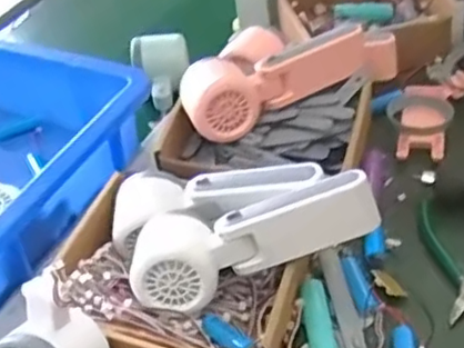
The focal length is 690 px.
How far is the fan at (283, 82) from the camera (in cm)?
61.6
